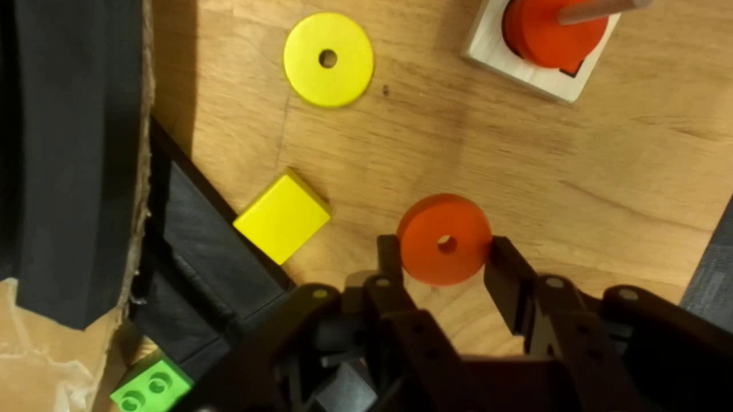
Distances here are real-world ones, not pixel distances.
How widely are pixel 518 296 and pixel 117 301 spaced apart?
149 millimetres

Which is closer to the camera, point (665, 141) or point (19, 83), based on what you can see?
point (19, 83)

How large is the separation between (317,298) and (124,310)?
0.10 m

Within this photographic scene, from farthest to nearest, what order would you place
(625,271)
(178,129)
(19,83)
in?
(625,271), (178,129), (19,83)

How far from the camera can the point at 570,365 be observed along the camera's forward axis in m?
0.09

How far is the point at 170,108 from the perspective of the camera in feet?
0.59

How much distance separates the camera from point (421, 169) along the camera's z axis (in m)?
0.20

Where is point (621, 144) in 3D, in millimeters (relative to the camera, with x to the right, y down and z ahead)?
(122, -31, 202)

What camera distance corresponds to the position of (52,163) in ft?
0.43

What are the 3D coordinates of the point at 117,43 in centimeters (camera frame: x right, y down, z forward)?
(-7.6, -5.0, 12.8)

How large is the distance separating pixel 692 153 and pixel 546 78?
9.4 centimetres

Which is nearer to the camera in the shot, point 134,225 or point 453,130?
point 134,225

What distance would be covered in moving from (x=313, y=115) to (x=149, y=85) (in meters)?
0.07

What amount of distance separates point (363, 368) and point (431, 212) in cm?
10.8

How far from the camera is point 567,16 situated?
0.505ft

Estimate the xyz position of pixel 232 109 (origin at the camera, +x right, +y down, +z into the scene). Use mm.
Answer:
(-59, -43, 181)

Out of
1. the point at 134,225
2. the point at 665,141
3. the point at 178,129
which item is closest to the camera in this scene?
the point at 134,225

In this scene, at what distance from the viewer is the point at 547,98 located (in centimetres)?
19.2

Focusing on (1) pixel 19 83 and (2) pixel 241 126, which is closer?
(1) pixel 19 83

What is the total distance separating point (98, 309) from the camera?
15.3 centimetres

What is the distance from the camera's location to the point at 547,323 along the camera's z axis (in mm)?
102

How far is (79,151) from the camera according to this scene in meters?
0.13
